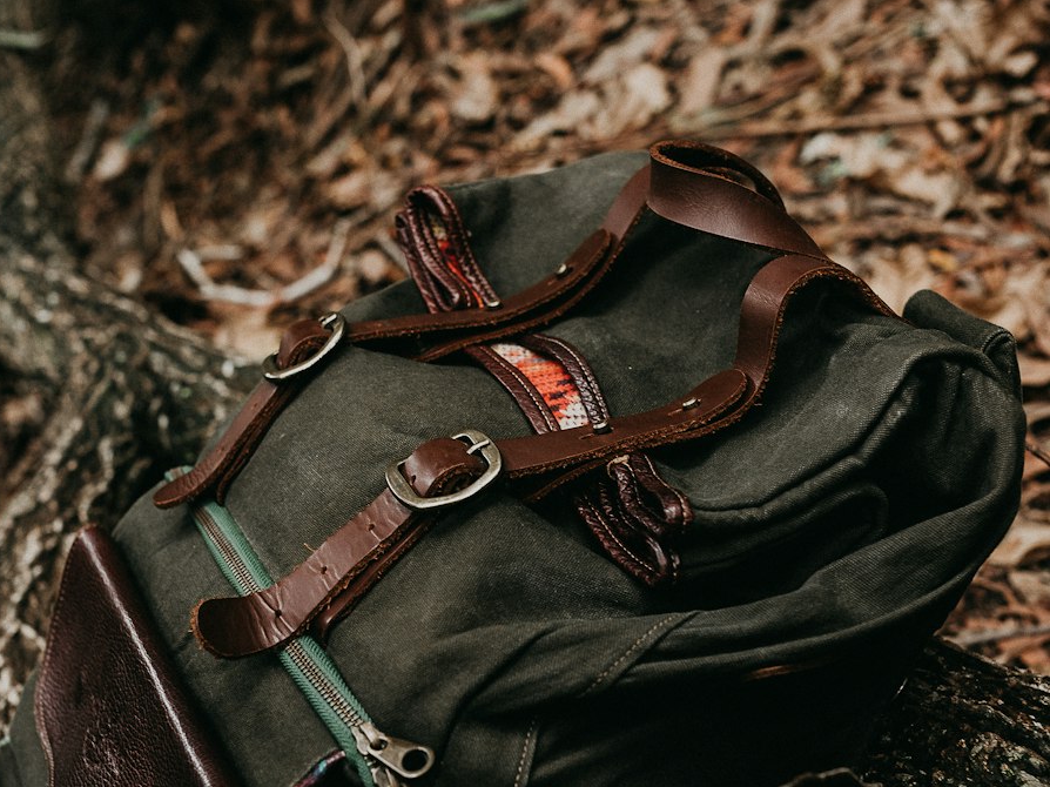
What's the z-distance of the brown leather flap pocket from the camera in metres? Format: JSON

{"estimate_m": 0.506}

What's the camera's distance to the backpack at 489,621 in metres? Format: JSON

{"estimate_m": 0.481}

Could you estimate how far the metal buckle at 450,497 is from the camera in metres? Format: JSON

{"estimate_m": 0.495}

